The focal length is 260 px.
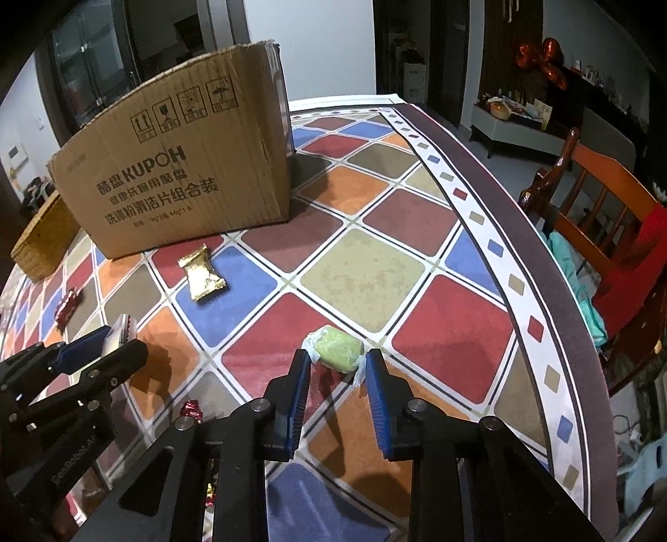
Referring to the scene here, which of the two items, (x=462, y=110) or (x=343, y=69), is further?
(x=462, y=110)

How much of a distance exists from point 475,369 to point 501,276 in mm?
80

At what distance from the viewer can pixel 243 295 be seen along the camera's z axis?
17.5cm

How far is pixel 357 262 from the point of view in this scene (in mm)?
185

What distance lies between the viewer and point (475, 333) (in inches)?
5.71

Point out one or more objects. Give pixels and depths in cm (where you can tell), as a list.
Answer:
- wooden chair (600,217)
- colourful checked cloth (363,275): 17.7 cm

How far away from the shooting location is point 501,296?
15.8 centimetres

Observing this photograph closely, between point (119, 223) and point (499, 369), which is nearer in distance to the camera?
point (499, 369)

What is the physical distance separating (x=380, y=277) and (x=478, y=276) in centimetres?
7.5

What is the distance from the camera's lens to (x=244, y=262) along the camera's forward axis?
19.3 cm

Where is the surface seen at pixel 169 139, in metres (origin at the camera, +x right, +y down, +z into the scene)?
(-0.117, -0.103, 0.129)

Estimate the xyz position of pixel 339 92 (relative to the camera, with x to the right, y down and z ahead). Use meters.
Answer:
(0.012, -1.001, 1.047)

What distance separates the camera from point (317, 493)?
10.1 centimetres

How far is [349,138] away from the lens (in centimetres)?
31.6

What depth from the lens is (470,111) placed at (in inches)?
69.41

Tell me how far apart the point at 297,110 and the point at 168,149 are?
1.336 feet

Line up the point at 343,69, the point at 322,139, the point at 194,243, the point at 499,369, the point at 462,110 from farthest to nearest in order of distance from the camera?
the point at 462,110 > the point at 343,69 > the point at 322,139 > the point at 194,243 > the point at 499,369

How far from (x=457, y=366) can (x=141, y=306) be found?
0.812 feet
